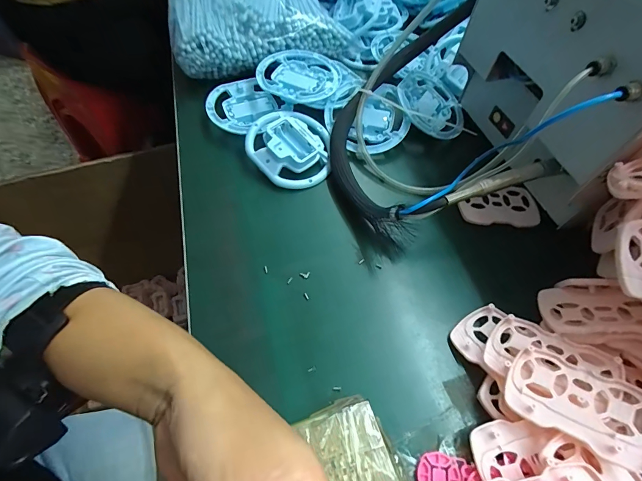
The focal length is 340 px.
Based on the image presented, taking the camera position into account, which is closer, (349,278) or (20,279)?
(20,279)

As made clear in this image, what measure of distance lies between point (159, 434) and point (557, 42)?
0.401 metres

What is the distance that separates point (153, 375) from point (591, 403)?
28.8 cm

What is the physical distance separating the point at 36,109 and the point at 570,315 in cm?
184.4

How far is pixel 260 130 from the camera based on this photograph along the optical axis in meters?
0.412

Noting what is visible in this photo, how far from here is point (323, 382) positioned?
0.286 meters

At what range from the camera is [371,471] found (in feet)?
0.779

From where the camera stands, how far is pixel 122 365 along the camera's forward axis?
187 millimetres

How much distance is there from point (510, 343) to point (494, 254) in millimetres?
95

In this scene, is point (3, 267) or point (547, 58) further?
point (547, 58)

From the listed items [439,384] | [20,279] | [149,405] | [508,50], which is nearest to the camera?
[149,405]

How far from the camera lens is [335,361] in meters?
0.298

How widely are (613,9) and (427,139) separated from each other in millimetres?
220

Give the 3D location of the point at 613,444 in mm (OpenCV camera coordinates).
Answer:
(192, 134, 226)

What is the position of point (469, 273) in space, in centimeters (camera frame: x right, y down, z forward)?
(14.9, 3.3, 34.6)

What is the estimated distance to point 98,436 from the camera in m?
0.331

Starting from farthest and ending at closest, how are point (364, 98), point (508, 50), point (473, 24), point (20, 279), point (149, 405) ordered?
point (364, 98) > point (473, 24) > point (508, 50) > point (20, 279) > point (149, 405)

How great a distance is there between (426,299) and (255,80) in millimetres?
357

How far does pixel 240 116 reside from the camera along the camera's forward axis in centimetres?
45.2

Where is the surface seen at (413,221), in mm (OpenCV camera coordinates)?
(94, -19, 349)

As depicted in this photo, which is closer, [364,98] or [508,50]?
[508,50]

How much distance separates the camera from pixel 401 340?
313 millimetres

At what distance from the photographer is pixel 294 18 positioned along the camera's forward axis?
0.468m
